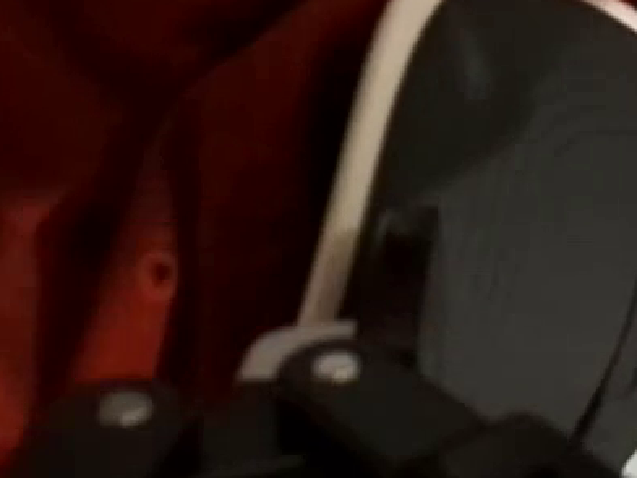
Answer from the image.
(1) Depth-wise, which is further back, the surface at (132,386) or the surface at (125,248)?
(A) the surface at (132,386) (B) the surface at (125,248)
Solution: (B) the surface at (125,248)
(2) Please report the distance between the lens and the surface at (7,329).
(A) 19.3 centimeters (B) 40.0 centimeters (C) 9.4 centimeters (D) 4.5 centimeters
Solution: (A) 19.3 centimeters
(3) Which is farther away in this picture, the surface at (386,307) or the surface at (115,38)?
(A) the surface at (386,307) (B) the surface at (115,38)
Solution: (B) the surface at (115,38)
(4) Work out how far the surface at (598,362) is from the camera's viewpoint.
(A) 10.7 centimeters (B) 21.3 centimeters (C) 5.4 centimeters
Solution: (B) 21.3 centimeters
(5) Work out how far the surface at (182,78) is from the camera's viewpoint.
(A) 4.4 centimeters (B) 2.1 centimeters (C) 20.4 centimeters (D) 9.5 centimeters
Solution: (C) 20.4 centimeters
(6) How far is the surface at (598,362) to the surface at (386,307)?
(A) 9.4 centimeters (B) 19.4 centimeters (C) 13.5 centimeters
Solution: (A) 9.4 centimeters
